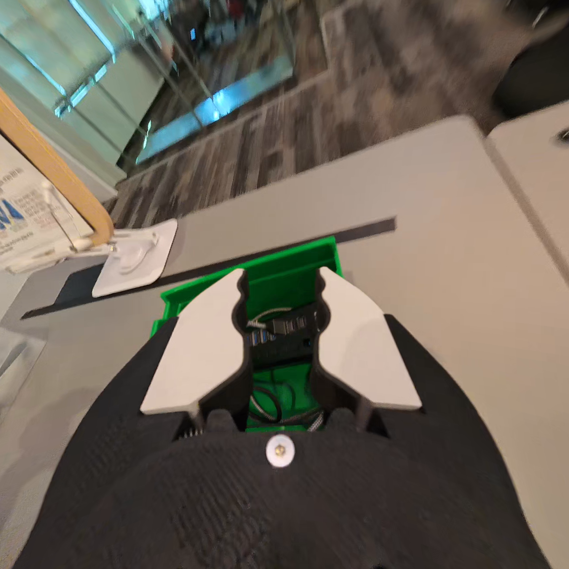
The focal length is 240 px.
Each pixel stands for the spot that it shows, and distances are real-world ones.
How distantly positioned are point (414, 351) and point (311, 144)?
193.8 cm

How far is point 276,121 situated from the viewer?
6.887 ft

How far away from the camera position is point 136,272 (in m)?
0.519

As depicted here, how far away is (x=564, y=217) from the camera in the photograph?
25.8cm

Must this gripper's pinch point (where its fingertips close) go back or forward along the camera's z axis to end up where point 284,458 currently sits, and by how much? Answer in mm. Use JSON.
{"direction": "back", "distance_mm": 93}

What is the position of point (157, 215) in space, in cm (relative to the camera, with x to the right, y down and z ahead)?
(-120.9, -65.7, 226.8)

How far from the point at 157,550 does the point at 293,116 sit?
2441 mm

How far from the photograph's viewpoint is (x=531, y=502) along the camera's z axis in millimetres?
167

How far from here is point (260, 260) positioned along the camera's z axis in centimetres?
23.9

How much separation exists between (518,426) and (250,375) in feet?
0.777

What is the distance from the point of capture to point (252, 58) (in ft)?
10.592

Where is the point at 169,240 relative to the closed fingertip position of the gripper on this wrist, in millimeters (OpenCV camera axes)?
(-251, -89, 379)

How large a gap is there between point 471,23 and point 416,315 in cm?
241.6

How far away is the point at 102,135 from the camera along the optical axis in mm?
3217

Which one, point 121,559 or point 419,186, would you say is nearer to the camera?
point 121,559

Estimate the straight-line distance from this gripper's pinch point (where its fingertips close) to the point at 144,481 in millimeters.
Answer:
112

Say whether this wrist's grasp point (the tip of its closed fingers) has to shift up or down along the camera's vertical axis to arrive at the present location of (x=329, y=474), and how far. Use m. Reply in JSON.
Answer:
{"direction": "down", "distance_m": 0.044}

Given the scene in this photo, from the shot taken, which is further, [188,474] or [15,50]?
[15,50]

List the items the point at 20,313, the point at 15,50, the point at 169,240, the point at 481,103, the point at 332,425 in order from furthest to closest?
the point at 15,50 > the point at 481,103 > the point at 20,313 > the point at 169,240 > the point at 332,425

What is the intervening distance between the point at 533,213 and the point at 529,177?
0.198ft

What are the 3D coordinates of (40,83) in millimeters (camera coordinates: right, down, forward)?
(-2963, -2444, 2902)

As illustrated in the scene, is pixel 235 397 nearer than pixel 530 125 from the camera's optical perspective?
Yes

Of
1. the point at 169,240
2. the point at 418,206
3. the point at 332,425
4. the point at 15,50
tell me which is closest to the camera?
the point at 332,425

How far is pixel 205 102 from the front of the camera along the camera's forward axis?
307.1 centimetres

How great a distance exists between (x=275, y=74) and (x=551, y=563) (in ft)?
10.905

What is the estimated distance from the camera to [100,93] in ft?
11.282

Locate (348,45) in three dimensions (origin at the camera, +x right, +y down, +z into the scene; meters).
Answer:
(0.581, -2.162, 2.162)
